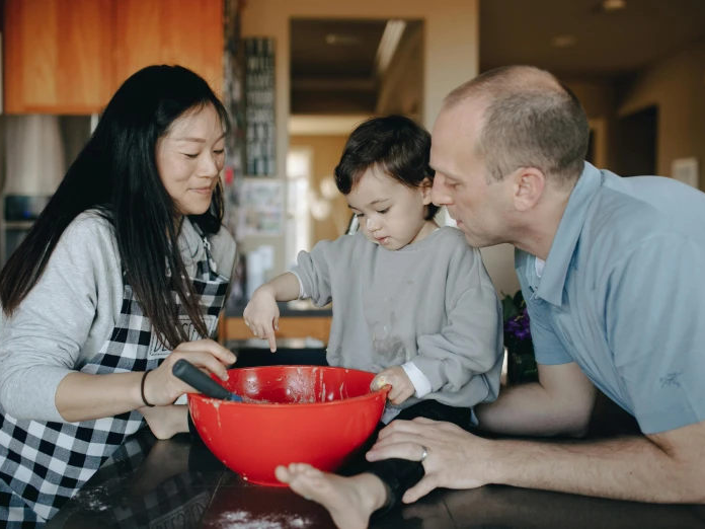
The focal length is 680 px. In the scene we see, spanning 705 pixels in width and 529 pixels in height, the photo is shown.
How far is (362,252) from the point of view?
58.3 inches

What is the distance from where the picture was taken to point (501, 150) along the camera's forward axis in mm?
1113

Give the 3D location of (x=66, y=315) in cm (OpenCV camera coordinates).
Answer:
(-50, 9, 119)

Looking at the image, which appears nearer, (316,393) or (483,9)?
(316,393)

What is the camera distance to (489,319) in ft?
4.16

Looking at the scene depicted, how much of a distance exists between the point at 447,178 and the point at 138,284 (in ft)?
2.00

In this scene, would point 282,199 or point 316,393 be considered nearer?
point 316,393

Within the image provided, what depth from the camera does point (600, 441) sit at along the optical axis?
107 cm

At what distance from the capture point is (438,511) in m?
0.91

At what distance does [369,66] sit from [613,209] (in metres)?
7.18

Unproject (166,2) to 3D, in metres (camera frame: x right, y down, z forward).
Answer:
(-0.93, -1.32, 3.42)

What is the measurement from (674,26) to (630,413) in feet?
18.4

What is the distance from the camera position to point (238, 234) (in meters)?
4.27

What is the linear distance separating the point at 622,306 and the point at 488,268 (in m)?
0.70

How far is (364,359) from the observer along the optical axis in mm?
1419

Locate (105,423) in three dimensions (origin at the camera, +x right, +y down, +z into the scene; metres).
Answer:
(-0.47, 0.30, 1.29)

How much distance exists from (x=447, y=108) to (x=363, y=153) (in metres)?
0.29

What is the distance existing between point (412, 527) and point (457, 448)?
0.20 m

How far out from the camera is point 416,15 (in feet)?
14.6

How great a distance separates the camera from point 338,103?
9857 millimetres

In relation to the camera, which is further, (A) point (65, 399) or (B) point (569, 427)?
(B) point (569, 427)

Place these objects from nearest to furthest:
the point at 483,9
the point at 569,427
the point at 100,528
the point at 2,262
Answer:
the point at 100,528 < the point at 569,427 < the point at 2,262 < the point at 483,9

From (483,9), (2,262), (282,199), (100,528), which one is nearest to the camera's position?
(100,528)
